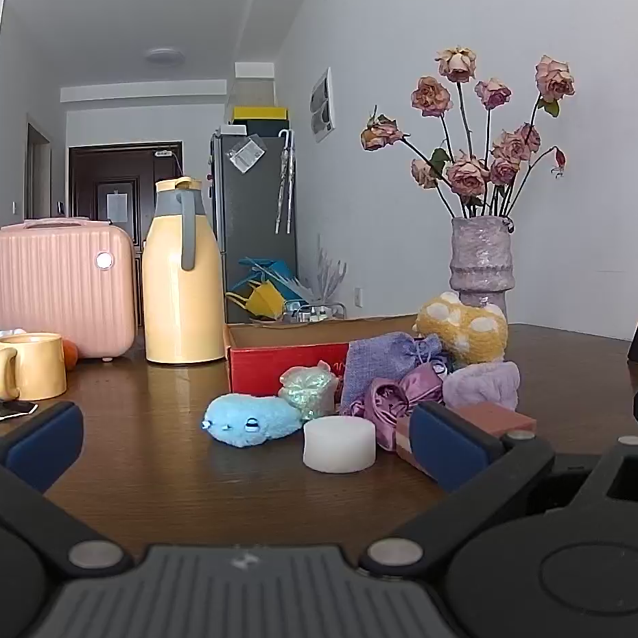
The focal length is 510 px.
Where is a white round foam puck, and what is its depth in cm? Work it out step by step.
Position in the image: (340, 443)
Edges: (304, 444), (375, 444)
Apparent span = 375 - 304 = 71 px
Physical span ≈ 5.7 cm
Depth = focal length · physical span / apparent span = 510 · 5.7 / 71 = 40.9 cm
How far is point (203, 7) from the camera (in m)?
3.26
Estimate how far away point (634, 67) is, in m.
0.68
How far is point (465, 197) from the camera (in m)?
0.92
